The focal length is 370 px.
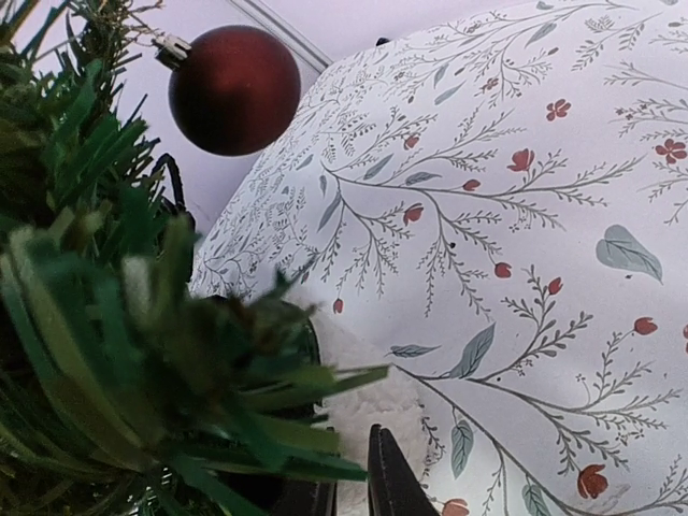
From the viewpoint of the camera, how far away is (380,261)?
0.223 metres

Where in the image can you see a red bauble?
(235, 89)

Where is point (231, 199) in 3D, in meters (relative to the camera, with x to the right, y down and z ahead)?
(-0.191, -0.095, 0.589)

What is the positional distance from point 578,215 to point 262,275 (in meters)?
0.275

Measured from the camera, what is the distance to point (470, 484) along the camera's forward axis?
0.115m

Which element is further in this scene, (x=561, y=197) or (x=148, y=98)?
(x=148, y=98)

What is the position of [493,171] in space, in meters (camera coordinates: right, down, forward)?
(0.081, -0.047, 0.187)

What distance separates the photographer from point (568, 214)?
140 mm

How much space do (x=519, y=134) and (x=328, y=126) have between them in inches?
10.77

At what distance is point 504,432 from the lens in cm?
11.7

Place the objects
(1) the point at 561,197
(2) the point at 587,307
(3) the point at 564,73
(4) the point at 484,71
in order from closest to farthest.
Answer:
(2) the point at 587,307 → (1) the point at 561,197 → (3) the point at 564,73 → (4) the point at 484,71

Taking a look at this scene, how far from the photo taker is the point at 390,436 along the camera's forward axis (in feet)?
0.266

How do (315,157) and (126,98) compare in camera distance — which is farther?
(126,98)

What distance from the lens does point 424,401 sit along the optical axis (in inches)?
5.95

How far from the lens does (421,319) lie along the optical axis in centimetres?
17.7

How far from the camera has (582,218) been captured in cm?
13.4

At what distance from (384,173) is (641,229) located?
188 millimetres

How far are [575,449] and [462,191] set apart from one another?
146 mm
